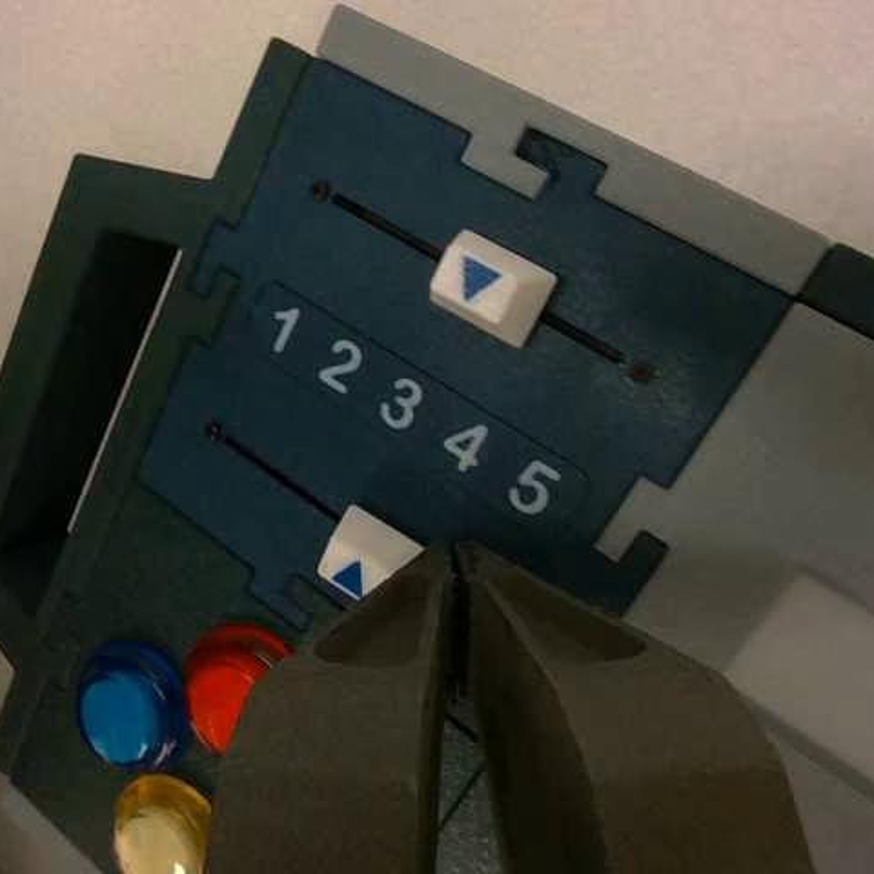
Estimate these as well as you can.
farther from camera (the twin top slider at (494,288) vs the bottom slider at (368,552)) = the bottom slider
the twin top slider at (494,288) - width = 0.5 in
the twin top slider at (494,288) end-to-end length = 0.8 in
